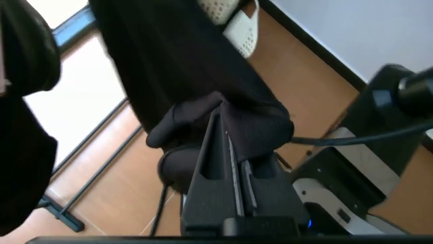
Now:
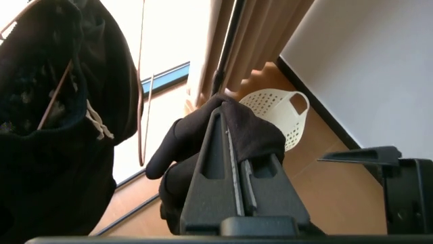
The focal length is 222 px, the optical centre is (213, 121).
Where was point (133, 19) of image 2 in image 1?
out of view
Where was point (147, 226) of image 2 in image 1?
[125, 174]
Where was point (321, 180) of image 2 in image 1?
[284, 84]
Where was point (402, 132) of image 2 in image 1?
[355, 13]
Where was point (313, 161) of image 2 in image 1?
[274, 68]
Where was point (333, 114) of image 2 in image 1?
[286, 12]
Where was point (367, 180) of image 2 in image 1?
[326, 73]
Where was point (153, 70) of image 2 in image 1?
[69, 4]
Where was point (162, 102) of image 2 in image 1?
[96, 44]
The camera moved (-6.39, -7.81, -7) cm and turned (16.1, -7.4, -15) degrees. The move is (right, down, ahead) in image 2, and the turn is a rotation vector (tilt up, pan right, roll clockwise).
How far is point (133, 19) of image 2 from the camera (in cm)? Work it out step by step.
Match in image 1: out of view, so can't triangulate
Depth by eye ≈ 112.4 cm
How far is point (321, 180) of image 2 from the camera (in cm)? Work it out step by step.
Match in image 1: (284, 84)
Lens distortion: small
With the camera's turn undone = (284, 84) rotated by (-16.1, 7.4, 15) degrees = (317, 171)
Parallax in y = 171 - 180 = -9 px, too small to triangulate
Depth by eye ≈ 146.2 cm
